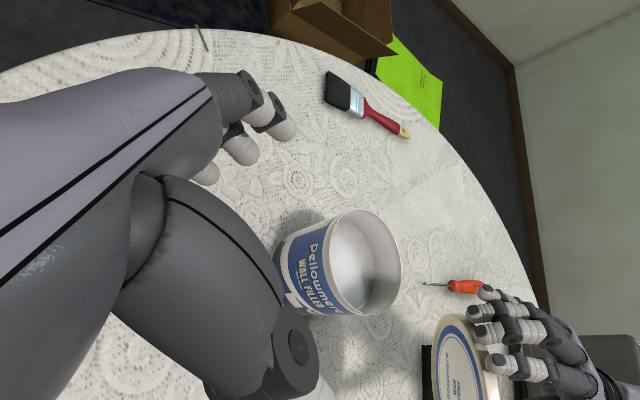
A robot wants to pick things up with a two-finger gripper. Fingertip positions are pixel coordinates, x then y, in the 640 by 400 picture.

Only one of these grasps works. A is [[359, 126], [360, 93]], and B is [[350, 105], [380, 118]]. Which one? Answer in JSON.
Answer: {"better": "A", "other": "too_narrow"}

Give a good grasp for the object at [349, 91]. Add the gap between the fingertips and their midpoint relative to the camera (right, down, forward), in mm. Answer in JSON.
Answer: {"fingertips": [[353, 81], [360, 131]], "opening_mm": 86, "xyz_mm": [58, -147, 660]}

